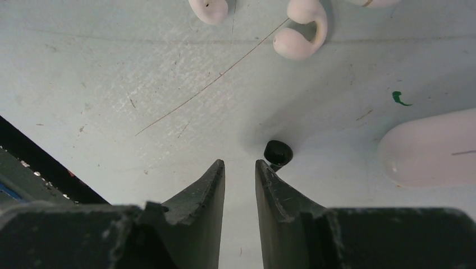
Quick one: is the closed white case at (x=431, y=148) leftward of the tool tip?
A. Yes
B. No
B.
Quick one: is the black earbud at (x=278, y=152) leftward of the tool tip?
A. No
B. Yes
A.
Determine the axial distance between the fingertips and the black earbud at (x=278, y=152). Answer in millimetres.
8 mm
